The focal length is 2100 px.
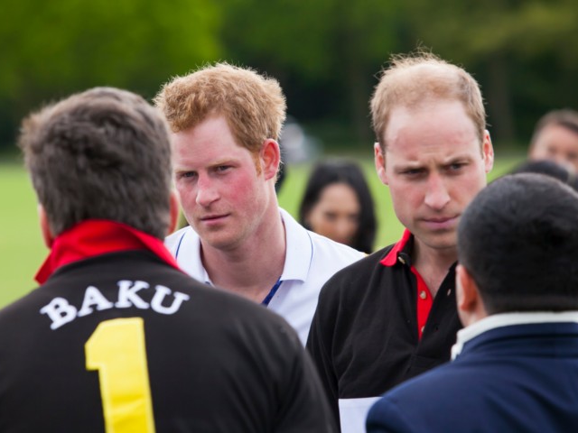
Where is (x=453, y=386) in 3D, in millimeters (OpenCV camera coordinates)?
(409, 423, 5224)

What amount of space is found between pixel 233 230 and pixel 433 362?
209 centimetres

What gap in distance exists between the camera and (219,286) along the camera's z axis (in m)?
9.69

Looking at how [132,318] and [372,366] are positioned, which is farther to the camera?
[372,366]

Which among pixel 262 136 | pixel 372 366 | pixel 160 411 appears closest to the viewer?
pixel 160 411

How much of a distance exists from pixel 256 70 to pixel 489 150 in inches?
95.7

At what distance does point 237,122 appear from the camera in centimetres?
898

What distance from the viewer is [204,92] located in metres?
9.02

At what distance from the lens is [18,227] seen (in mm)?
54079

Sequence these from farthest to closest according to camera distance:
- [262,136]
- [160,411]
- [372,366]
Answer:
[262,136], [372,366], [160,411]

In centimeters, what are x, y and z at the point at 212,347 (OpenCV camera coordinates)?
(-19, 33, 531)

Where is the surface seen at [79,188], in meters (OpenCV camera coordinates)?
(-0.55, -0.07, 5.50)

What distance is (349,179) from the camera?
52.9ft

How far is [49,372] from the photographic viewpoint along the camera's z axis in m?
5.24

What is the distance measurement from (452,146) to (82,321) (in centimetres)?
245

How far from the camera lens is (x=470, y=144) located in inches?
297

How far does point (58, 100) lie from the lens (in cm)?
631

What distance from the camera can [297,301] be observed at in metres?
9.23

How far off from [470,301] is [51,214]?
115cm

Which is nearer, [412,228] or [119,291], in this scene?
[119,291]

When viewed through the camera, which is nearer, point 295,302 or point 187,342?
point 187,342

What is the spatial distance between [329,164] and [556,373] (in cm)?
1135

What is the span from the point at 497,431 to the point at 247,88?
4.29 m
